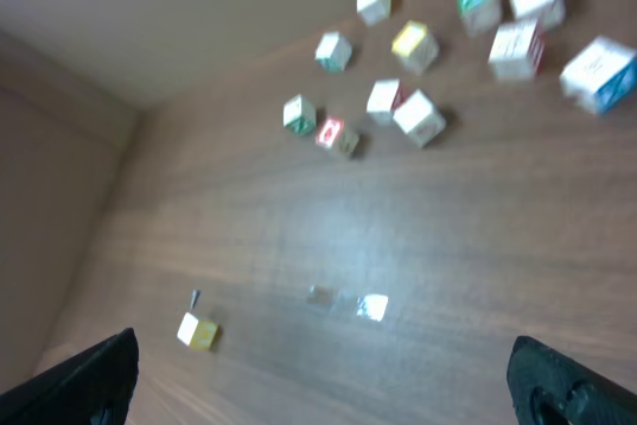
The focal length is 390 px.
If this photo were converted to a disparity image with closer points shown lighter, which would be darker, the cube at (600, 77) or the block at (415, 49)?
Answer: the block
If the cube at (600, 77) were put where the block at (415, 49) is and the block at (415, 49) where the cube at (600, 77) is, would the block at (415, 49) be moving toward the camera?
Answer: yes
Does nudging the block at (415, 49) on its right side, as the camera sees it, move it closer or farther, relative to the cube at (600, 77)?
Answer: farther
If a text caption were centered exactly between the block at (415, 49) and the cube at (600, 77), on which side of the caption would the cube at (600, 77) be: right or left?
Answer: right
